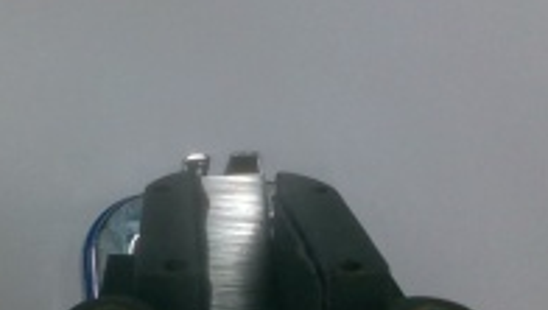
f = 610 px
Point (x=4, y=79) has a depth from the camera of 16 centimeters.
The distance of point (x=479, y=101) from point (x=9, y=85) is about 13 centimeters.
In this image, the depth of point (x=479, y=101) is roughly 18 centimeters.
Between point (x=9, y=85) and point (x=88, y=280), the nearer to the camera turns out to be point (x=88, y=280).
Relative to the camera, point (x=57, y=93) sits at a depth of 16 centimeters.
